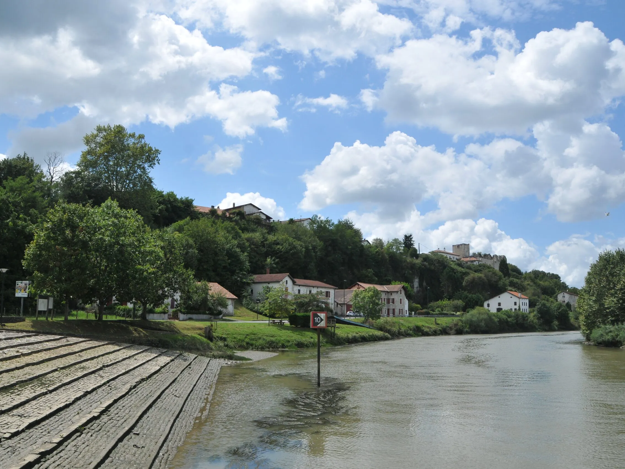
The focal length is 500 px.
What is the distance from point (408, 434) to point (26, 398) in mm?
10897

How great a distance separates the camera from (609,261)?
207 ft

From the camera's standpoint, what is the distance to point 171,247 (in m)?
41.9

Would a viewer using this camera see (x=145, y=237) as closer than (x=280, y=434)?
No

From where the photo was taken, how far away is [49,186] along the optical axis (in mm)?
64313

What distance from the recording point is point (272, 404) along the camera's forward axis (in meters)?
18.8

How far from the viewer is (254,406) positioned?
18.5m

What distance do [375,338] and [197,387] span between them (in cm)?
4458

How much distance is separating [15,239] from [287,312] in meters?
27.9

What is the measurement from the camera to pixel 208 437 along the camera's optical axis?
13.9 meters

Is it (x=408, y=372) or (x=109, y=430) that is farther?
(x=408, y=372)

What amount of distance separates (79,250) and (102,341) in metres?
6.88

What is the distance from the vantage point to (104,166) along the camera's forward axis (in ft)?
213

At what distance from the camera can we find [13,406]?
42.1 feet

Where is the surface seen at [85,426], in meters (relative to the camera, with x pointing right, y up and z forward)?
(-5.72, -4.83, 12.57)

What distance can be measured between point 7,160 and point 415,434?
213ft

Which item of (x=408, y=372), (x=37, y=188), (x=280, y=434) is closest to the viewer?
(x=280, y=434)

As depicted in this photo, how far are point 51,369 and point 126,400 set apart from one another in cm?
376

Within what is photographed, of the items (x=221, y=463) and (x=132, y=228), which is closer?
(x=221, y=463)

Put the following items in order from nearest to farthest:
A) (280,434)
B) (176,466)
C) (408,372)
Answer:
1. (176,466)
2. (280,434)
3. (408,372)

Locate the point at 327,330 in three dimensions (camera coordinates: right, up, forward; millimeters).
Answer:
(1641, -10762, 56231)

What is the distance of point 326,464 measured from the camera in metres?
11.7

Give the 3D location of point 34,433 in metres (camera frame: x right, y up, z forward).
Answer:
(-6.32, -4.53, 11.35)
